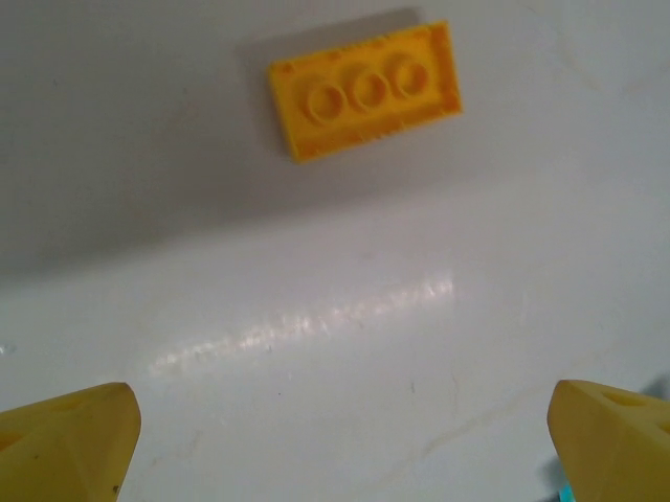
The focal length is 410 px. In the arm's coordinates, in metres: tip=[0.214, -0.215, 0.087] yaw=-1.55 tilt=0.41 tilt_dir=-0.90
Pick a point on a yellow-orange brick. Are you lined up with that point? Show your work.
Yellow-orange brick: pixel (348, 96)
Spot straight below the gripper: (282, 306)
Gap right in the image ≈ 0.023 m
Gap up in the image ≈ 0.076 m
Image right, in the arm's axes = (cos(yaw), sin(yaw)) = (cos(-1.55), sin(-1.55)) = (0.021, -1.000)
Image up, in the arm's axes = (-sin(yaw), cos(yaw)) = (1.000, 0.021)
Move = gap right × image right + gap up × image up = 0.023 × (0.021, -1.000) + 0.076 × (1.000, 0.021) = (0.076, -0.021) m
Target = tip + move = (0.214, -0.215) + (0.076, -0.021) = (0.290, -0.236) m
Distance to move = √(0.076² + (-0.021)²) = 0.079 m
Lined up (within 0.02 m)? 0.079 ≥ 0.02, so no
